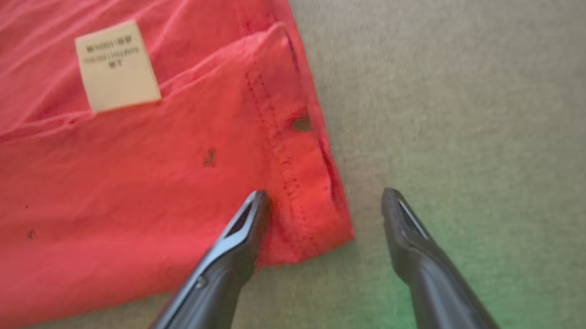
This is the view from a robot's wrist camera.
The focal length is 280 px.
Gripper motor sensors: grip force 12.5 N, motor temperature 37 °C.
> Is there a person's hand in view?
No, there is no person's hand in view.
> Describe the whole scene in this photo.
A piece of red fabric with stitched seams and a pale printed tag lies on a plain grey-green surface. Two dark gripper fingers reach in from the bottom of the view, one of them overlapping the fabric.
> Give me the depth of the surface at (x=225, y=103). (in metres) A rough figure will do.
about 0.11 metres
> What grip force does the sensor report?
12.5 N
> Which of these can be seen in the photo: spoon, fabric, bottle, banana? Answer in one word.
Fabric
